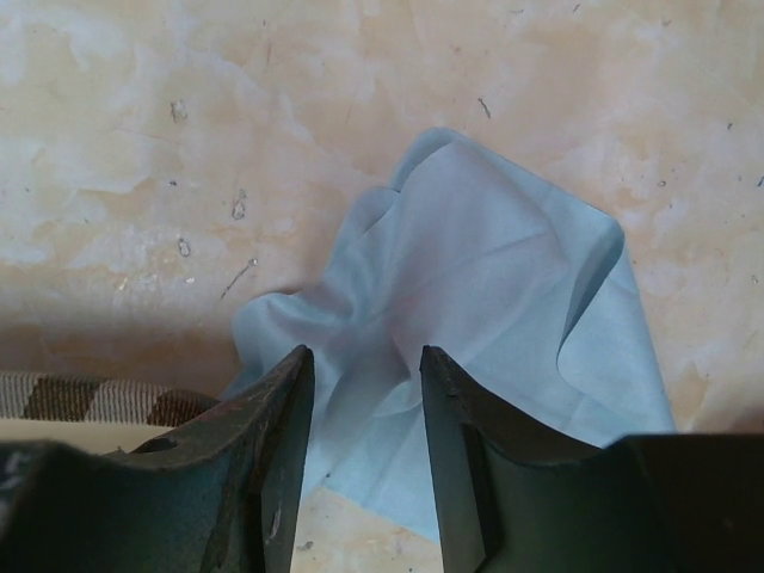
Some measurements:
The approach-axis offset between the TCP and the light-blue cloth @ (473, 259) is 33mm.
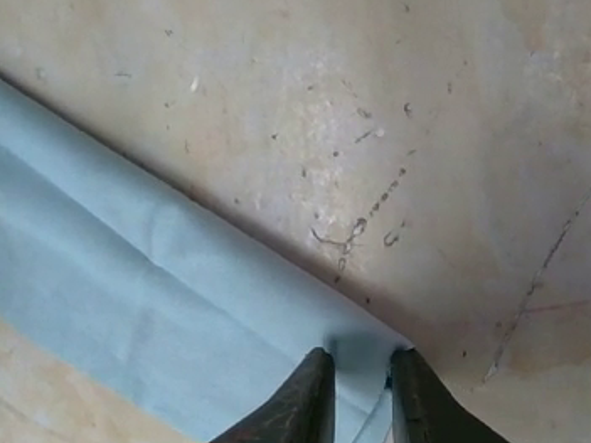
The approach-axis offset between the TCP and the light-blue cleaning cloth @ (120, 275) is 34mm.
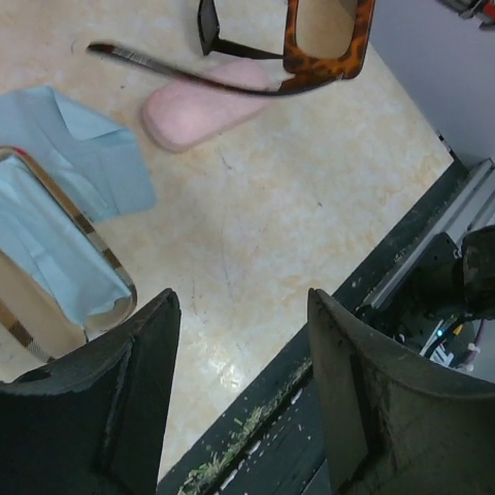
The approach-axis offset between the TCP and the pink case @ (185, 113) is 263mm.
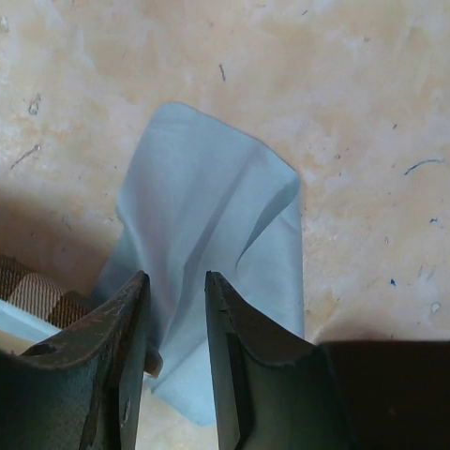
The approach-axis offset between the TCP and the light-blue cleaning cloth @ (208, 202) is 44mm.
